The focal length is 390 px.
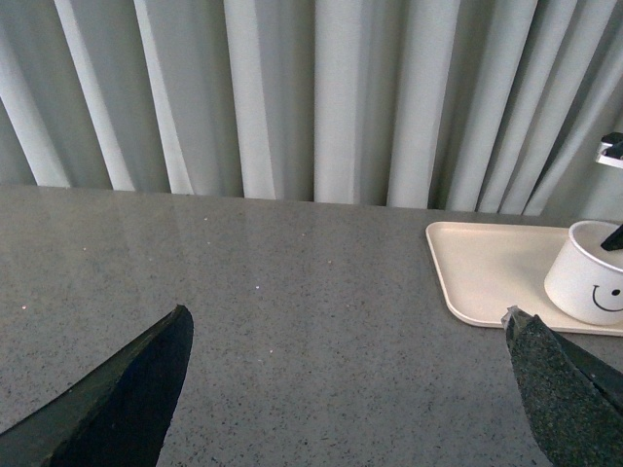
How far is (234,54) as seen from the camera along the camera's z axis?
0.571 m

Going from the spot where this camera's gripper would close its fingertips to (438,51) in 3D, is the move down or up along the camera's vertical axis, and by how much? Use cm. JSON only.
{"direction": "up", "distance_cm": 28.4}

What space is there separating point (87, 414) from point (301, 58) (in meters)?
0.624

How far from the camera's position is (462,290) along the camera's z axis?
1.609 ft

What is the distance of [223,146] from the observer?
70.6 cm

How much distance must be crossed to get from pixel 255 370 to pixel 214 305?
0.114 metres

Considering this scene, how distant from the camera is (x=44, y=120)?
680 mm

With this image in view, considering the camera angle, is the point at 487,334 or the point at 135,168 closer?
the point at 487,334

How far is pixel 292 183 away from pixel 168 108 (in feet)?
0.803

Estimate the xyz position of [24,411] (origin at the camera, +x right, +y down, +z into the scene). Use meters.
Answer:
(-0.253, 0.152, 0.341)

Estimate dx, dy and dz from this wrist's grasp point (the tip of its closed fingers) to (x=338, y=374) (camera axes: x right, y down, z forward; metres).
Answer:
(0.018, 0.110, 0.276)

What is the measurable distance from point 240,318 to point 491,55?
1.580ft

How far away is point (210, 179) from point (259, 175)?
10.4cm

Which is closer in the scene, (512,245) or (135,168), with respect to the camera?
(512,245)

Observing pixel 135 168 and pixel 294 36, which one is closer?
pixel 294 36

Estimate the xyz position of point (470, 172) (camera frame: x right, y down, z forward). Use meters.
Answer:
(0.261, -0.109, 0.633)

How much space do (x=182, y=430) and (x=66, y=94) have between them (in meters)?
0.625

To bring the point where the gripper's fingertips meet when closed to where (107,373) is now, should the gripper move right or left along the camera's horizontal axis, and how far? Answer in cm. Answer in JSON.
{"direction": "left", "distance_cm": 4.7}

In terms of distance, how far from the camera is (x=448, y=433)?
32.5cm

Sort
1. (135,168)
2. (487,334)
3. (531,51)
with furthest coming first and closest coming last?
1. (135,168)
2. (531,51)
3. (487,334)

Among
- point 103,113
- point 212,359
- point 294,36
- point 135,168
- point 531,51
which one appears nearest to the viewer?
point 212,359

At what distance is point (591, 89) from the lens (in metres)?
0.546

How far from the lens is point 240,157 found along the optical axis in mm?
683

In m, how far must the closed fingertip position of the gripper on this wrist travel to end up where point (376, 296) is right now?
0.389

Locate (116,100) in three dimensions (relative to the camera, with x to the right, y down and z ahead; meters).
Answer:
(-0.323, -0.231, 0.641)

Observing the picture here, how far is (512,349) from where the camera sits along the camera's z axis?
97 mm

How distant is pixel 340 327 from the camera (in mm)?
433
